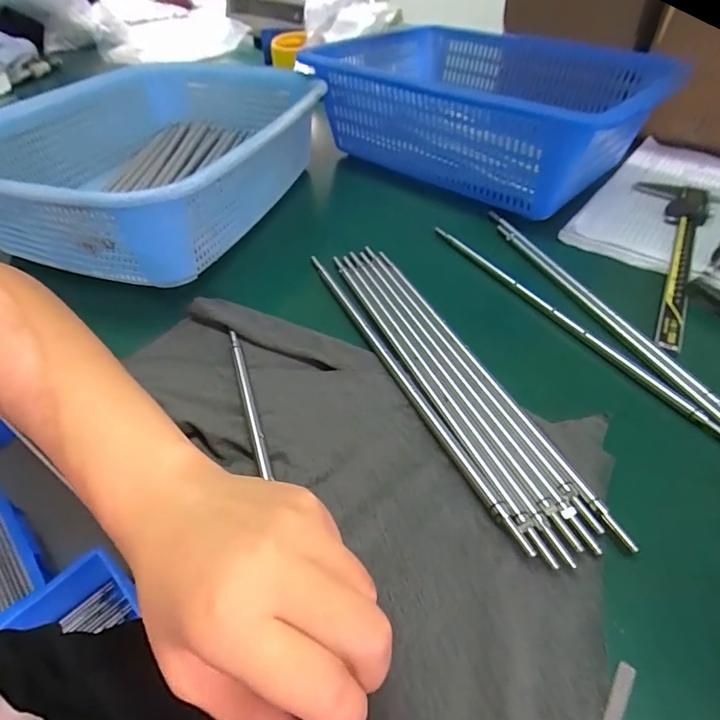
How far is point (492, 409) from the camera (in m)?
0.29
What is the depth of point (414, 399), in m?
0.28
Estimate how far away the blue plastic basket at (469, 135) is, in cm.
50.7
